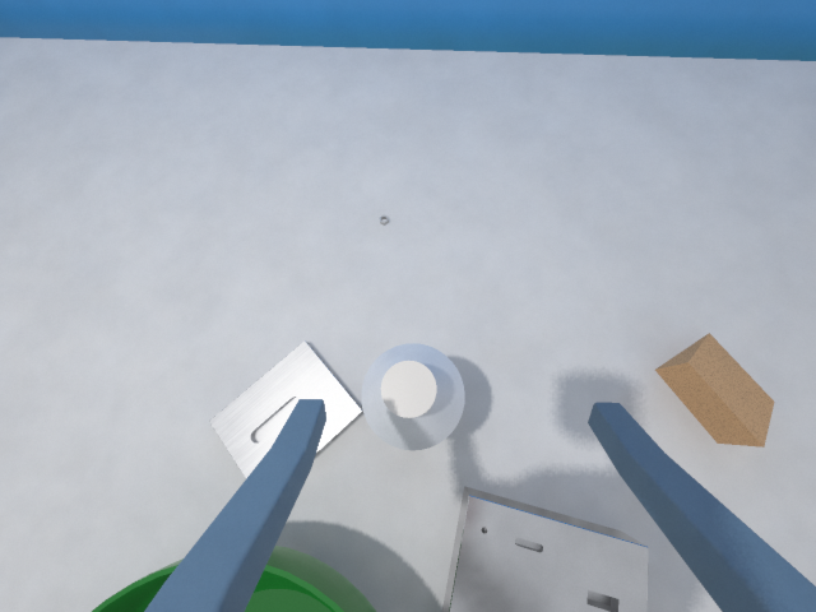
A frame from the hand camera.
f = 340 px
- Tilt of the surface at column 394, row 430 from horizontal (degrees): 53 degrees
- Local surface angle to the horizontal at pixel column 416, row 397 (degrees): 0 degrees
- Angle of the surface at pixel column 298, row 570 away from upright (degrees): 0 degrees
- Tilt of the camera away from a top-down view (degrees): 19 degrees
